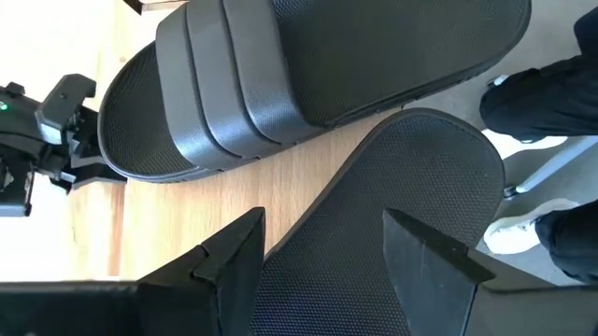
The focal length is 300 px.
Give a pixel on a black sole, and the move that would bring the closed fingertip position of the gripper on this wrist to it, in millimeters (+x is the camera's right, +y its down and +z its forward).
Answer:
[360,201], offset (24, -2, 65)

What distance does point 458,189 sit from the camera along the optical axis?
16.6 cm

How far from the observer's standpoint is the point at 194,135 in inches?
6.10

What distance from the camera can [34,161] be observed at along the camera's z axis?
0.284 m

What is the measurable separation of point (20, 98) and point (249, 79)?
27.7 centimetres

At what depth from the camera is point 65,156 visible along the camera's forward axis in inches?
12.00

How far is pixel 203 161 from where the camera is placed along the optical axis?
16.7 centimetres

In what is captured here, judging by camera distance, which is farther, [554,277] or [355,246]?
[554,277]

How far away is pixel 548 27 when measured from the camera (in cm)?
112.1

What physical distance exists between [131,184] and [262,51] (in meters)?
0.318

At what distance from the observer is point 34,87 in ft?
1.379

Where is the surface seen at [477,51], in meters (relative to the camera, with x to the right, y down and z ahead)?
(0.098, -0.066, 0.166)

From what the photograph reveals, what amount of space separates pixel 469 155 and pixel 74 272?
45.2cm

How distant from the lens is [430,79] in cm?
16.7

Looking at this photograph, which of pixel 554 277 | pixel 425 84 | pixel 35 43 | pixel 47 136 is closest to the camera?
pixel 425 84

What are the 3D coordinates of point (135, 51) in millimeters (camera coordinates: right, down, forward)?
(-225, -162, 407)

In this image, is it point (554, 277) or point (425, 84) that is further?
point (554, 277)

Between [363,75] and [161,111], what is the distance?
130 mm
